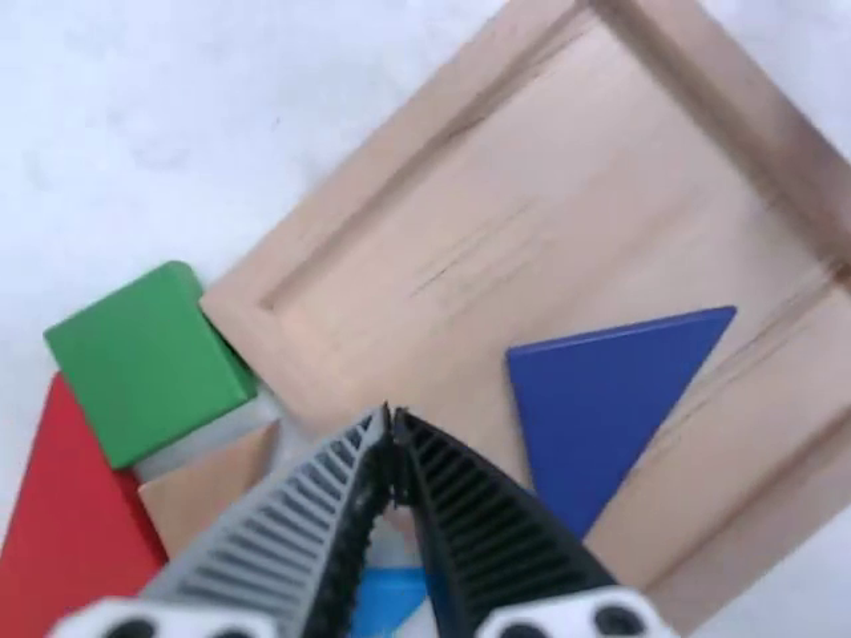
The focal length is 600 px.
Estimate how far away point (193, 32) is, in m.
0.137
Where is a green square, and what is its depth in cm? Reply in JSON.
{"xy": [148, 358], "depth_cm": 13.0}
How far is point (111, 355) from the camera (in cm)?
13.1
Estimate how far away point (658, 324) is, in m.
0.124
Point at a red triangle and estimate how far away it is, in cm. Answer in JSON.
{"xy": [53, 533], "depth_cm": 13.4}
